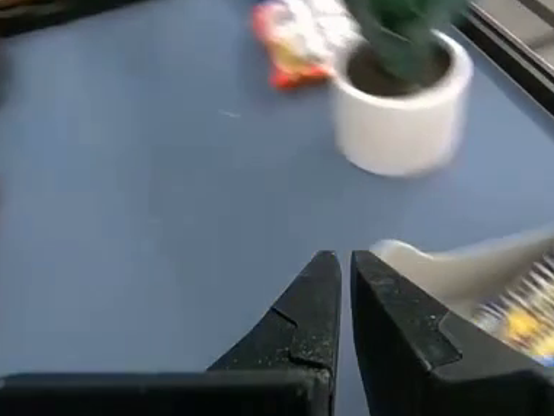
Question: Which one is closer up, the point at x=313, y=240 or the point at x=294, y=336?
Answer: The point at x=294, y=336.

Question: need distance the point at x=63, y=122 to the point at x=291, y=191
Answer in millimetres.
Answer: Roughly 249 mm.

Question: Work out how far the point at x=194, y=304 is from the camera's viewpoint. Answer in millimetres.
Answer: Roughly 327 mm.

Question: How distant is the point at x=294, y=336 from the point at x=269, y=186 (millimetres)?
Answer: Roughly 317 mm.

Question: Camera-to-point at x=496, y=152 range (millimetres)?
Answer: Roughly 366 mm.

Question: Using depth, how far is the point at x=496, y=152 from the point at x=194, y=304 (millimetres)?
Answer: Roughly 259 mm.

